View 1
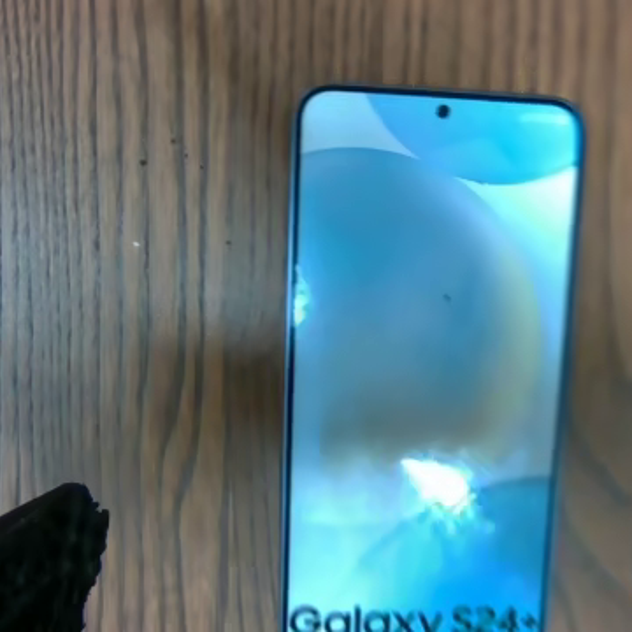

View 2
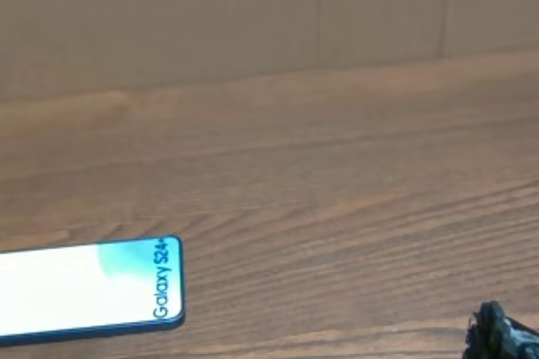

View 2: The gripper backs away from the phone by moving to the right.
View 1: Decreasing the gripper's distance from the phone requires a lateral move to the right.
